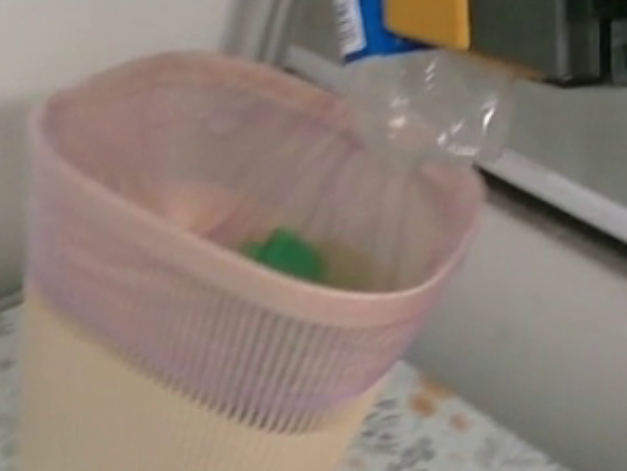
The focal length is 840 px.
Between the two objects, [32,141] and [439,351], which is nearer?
[32,141]

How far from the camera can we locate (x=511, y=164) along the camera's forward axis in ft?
2.83

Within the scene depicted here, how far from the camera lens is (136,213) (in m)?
0.39

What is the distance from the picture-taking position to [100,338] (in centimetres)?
44.8

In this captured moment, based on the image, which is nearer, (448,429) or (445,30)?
(445,30)

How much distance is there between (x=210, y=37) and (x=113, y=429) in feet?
1.76

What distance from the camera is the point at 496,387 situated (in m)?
0.95

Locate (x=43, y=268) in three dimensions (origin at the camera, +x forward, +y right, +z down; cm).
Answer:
(45.6, -15.1, 1.8)

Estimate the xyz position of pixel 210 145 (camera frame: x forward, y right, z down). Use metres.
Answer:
(0.629, -0.079, -0.069)

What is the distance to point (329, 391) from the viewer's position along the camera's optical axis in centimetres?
43.6

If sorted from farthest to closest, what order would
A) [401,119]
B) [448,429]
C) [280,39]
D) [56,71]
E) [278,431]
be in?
1. [280,39]
2. [448,429]
3. [56,71]
4. [278,431]
5. [401,119]

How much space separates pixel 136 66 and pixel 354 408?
0.877ft

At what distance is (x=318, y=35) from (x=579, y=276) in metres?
0.38

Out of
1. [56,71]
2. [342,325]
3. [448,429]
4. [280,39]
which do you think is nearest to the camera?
[342,325]

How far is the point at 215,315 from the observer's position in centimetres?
40.5

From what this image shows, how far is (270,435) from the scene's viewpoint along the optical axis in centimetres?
45.0

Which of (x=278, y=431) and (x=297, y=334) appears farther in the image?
(x=278, y=431)

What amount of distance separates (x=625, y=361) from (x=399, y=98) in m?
0.64

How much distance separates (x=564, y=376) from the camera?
0.91 metres

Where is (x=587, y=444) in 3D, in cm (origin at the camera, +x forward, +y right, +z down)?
(91.3, 28.9, 22.1)

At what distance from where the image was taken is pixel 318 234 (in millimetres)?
634

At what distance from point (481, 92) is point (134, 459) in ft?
0.98

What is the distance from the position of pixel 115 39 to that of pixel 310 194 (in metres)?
0.28
